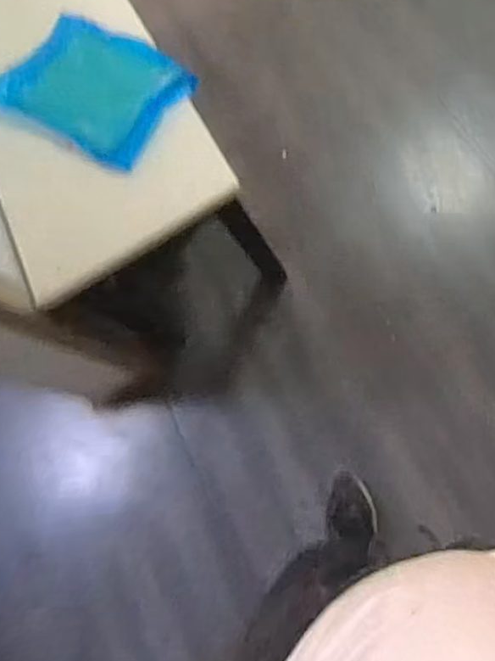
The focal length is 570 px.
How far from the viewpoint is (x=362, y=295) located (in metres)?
1.820

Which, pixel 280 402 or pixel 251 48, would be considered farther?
pixel 251 48

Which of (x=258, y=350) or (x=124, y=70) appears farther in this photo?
(x=258, y=350)

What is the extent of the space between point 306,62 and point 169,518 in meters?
1.668

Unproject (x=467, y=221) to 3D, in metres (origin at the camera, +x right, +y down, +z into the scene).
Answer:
(0.725, -0.356, 1.789)

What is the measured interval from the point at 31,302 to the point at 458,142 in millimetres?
1450

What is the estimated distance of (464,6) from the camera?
1.983 meters

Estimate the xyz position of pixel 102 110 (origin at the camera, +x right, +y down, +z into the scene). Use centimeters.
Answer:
(-34.2, -53.2, 136.9)

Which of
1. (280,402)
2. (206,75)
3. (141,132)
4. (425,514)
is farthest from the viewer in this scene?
(206,75)

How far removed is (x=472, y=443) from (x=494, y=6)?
1638mm

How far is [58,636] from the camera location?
1720mm

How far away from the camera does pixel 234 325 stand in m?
1.937

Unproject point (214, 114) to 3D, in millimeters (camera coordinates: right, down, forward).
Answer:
(-134, -831, 2130)

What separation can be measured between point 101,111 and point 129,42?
182mm

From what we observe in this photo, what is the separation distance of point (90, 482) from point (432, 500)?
931 mm

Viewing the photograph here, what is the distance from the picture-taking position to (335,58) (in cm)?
211.3

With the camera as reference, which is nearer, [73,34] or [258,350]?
[73,34]

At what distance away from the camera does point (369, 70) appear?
2045 millimetres

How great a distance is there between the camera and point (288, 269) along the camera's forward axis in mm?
1876

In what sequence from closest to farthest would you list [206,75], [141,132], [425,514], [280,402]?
[141,132]
[425,514]
[280,402]
[206,75]

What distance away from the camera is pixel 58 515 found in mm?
1842

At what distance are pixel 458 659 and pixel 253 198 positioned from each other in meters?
1.764

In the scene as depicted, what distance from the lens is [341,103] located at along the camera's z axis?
2.050m
